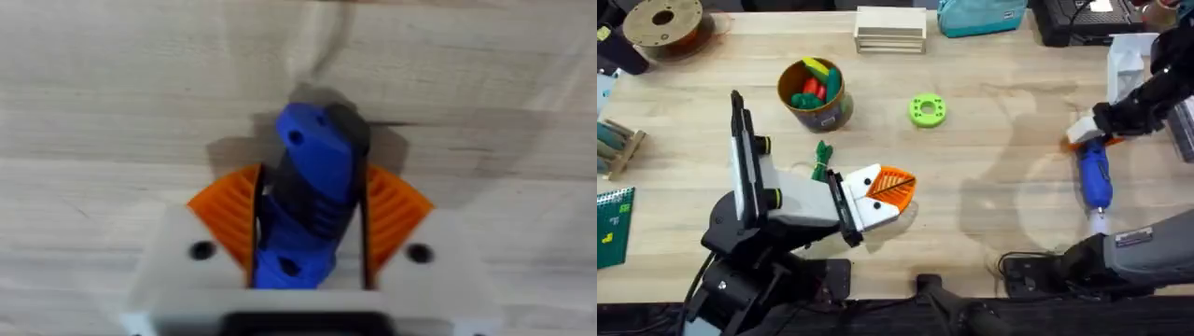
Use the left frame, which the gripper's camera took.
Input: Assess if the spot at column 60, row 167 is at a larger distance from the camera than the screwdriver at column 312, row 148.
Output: Yes.
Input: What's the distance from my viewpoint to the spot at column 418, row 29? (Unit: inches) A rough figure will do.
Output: About 6 inches.
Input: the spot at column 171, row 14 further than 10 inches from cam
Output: No.
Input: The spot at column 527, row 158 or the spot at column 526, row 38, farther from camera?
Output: The spot at column 527, row 158.
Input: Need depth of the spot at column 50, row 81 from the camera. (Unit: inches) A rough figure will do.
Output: About 7 inches.
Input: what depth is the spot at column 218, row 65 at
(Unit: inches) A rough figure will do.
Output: About 6 inches.
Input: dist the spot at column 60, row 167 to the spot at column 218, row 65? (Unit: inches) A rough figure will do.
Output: About 5 inches.
